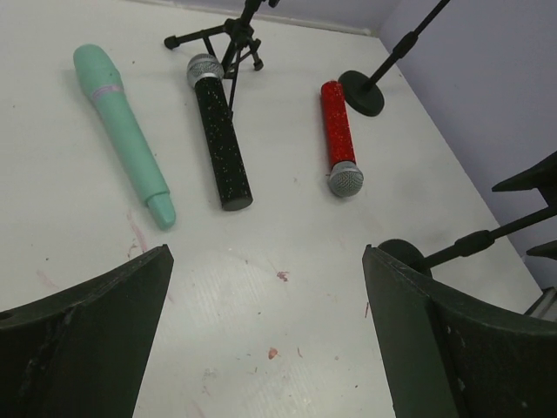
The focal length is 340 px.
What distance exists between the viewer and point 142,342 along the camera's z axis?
12.1cm

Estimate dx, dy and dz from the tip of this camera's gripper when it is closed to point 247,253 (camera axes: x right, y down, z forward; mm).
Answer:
(-34, 31, 268)

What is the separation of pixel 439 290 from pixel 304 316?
1.108 ft

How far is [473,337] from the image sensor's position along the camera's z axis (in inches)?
2.57

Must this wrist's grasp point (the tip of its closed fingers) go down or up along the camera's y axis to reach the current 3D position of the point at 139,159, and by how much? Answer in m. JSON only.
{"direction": "up", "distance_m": 0.077}

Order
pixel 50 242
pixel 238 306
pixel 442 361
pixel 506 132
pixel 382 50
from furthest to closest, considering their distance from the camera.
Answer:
pixel 382 50, pixel 506 132, pixel 238 306, pixel 50 242, pixel 442 361

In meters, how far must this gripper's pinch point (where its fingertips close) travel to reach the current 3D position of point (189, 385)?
0.242

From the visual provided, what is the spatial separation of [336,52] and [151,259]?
72.8 cm

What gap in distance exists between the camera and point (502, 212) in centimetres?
76.5

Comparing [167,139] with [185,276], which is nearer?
[185,276]

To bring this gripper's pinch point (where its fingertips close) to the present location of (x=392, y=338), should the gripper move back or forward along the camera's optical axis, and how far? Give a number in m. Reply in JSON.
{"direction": "back", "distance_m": 0.038}

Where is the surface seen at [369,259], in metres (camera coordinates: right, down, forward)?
(0.037, 0.019, 0.141)

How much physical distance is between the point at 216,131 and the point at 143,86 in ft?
0.406

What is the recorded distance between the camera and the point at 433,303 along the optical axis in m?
0.085

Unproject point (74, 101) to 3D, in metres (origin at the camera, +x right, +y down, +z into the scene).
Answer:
(-0.244, -0.132, 0.398)

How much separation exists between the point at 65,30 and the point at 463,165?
0.820m

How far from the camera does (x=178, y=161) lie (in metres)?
0.429

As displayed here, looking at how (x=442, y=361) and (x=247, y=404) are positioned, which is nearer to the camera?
(x=442, y=361)

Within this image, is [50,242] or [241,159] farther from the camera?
[241,159]

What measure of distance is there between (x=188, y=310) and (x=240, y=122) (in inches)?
11.24

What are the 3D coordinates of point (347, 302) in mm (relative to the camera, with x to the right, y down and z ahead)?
(89, 120, 455)

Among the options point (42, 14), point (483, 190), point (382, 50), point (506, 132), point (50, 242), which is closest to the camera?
point (50, 242)

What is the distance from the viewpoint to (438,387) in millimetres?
80

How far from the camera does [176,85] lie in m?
0.482

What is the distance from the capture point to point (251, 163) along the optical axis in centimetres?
48.4

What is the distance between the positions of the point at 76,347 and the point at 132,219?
12.19 inches

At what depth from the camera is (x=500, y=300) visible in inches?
24.38
